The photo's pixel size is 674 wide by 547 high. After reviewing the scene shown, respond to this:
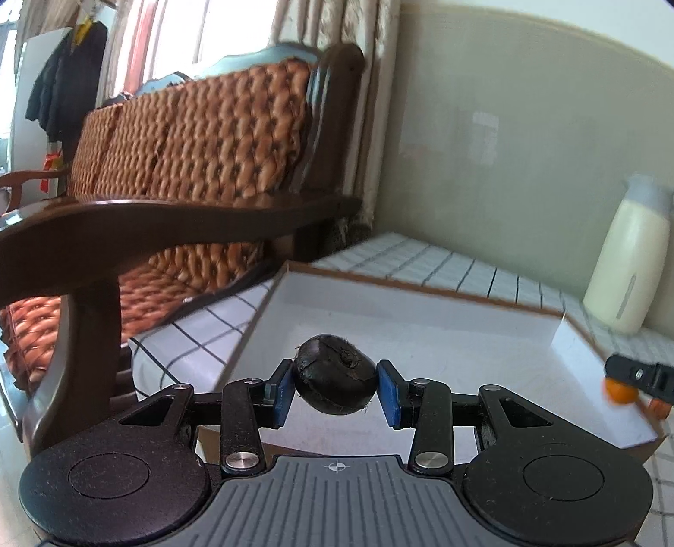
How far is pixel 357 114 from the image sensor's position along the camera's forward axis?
2.053 feet

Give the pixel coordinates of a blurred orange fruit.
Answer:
(620, 390)

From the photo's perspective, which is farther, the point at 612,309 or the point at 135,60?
the point at 135,60

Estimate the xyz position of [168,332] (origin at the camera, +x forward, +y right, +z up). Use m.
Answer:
(0.257, -0.150, -0.051)

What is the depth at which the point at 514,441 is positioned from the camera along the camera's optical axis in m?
0.06

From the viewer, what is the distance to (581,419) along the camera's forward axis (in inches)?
8.06

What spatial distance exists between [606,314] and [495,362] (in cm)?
31.1

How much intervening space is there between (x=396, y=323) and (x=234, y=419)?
26.3cm

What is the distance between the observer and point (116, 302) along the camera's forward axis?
0.28 m

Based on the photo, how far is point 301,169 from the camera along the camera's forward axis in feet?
1.85

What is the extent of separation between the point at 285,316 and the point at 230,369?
0.13 meters

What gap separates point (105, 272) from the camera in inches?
9.55

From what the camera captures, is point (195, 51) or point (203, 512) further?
point (195, 51)

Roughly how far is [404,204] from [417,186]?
0.166ft

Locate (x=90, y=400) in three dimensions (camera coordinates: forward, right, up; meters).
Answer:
(0.269, -0.286, -0.142)

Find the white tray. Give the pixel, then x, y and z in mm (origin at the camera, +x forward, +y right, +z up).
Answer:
(423,332), at (314, 88, -59)

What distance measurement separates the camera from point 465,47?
0.52 metres

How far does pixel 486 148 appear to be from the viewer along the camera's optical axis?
1.843 feet

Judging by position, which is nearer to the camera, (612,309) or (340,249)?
(612,309)
